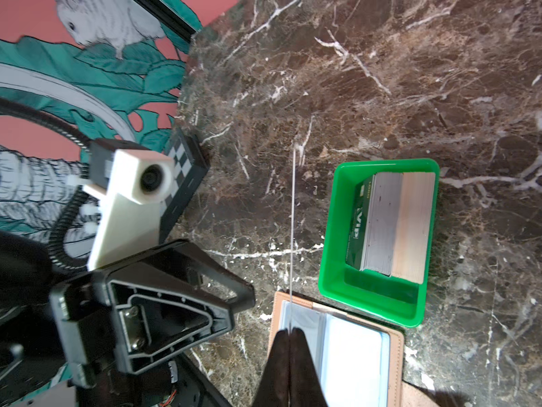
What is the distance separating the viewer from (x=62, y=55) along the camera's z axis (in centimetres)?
53.8

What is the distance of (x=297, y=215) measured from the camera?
0.316 metres

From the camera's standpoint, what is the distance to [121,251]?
17.9cm

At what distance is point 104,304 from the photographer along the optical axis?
15.2 centimetres

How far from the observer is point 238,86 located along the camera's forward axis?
0.476 meters

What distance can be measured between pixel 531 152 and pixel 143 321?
314 mm

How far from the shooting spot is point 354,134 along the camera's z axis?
0.280 m

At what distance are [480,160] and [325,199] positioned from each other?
0.156 meters

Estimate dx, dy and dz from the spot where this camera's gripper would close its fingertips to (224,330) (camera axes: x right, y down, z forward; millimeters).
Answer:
(-35, 20, 49)

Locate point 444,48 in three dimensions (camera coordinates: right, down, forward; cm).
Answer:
(17.9, -15.0, 22.7)

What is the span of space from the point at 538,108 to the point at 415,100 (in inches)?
3.75

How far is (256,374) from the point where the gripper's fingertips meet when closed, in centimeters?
28.1

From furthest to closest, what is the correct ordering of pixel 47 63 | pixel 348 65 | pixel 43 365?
pixel 47 63 > pixel 348 65 > pixel 43 365

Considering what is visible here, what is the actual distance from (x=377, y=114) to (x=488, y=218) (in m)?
0.150

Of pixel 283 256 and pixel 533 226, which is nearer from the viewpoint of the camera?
pixel 533 226

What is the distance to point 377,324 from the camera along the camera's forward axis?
0.715 feet

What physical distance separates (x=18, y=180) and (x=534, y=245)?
79.0 cm

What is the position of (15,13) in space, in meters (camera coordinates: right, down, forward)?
(-0.489, -0.343, 0.491)

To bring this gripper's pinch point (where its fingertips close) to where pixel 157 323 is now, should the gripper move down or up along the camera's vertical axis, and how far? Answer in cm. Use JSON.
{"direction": "down", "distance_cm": 2.4}

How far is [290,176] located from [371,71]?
0.531ft

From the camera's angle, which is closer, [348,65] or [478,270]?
[478,270]

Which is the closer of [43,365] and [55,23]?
[43,365]

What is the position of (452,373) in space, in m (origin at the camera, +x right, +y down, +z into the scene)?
(0.153, 0.134, 0.176)

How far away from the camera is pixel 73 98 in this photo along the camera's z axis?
0.555m

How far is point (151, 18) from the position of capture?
25.91 inches

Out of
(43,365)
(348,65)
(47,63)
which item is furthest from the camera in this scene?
(47,63)

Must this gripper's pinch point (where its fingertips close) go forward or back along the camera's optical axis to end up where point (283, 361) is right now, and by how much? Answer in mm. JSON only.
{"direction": "back", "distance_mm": 21}
